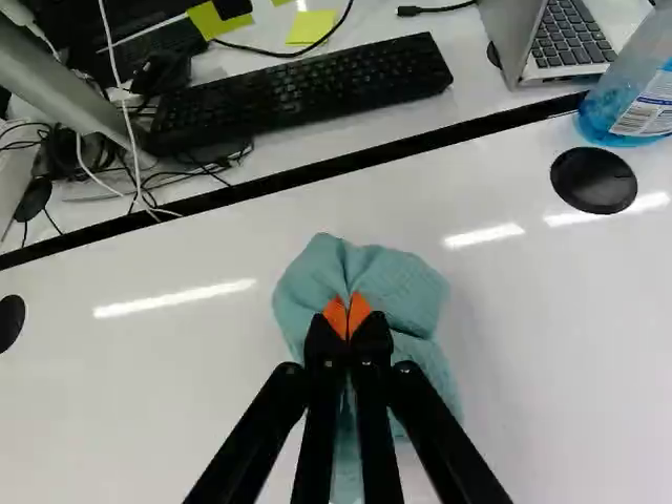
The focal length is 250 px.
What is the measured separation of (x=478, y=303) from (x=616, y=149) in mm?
257

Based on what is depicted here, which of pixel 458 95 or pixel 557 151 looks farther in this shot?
pixel 458 95

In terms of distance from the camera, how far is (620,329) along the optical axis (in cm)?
23.3

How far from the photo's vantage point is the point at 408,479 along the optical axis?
224mm

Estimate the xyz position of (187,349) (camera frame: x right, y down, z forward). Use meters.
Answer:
(-0.188, 0.104, 0.298)

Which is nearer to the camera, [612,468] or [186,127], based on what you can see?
[612,468]

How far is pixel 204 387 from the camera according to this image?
0.921 ft

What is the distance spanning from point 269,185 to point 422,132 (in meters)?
0.223

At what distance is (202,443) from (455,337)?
0.943ft

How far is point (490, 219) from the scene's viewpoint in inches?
11.34

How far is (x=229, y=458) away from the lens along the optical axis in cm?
8.7

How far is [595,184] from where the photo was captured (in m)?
0.277

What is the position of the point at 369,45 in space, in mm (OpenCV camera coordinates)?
(36, -323, 371)

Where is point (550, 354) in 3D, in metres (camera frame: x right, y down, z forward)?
(0.196, 0.088, 0.237)

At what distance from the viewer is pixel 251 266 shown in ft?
1.048

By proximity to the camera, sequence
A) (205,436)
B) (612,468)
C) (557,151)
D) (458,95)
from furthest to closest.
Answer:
(458,95) → (557,151) → (205,436) → (612,468)

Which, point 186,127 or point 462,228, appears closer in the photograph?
point 462,228

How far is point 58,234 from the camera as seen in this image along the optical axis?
0.387 metres

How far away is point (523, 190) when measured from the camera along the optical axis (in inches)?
11.52

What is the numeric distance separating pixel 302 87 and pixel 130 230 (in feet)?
1.118

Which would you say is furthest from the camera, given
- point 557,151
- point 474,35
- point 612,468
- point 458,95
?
point 474,35

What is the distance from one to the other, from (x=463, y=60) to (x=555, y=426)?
0.464 m

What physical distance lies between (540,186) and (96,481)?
608mm
